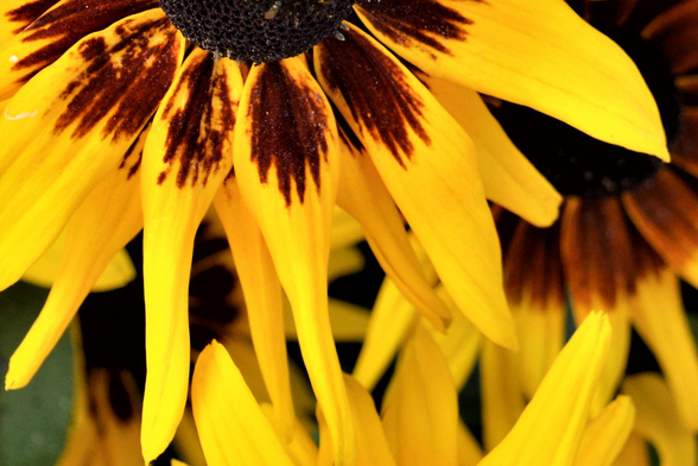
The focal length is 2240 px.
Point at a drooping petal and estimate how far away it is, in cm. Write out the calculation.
Position in the image: (176, 222)
Edges: (148, 460), (201, 49)
Size in pixels = sqrt((201 - 148)^2 + (460 - 49)^2) = 414 px
Real size ≈ 3.8 cm
Distance from the camera = focal length * real size / size in pixels = 2240 * 3.8 / 414 = 20.6 cm
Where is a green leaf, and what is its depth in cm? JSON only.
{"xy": [1, 415], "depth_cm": 25.2}
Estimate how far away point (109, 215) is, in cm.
21.0
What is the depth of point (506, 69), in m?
0.206
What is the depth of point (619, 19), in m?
0.266
